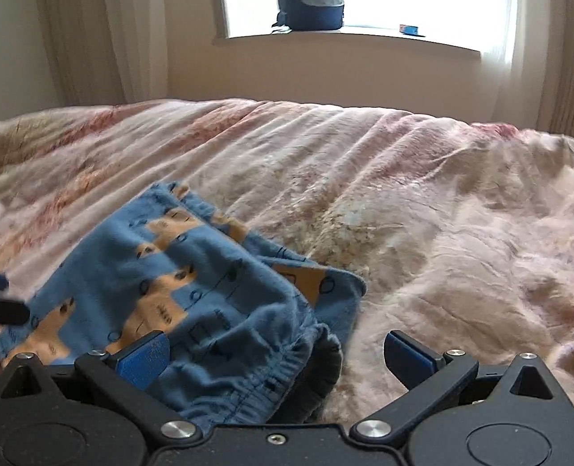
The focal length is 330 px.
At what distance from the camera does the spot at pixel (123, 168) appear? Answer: 0.377 metres.
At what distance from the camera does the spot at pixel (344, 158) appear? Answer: 0.326 metres.
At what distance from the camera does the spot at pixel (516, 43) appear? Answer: 0.946 metres.
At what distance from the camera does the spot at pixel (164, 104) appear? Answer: 0.514 metres.
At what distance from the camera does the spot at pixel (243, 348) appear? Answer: 0.162 metres.
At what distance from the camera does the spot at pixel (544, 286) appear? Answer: 0.186 metres.
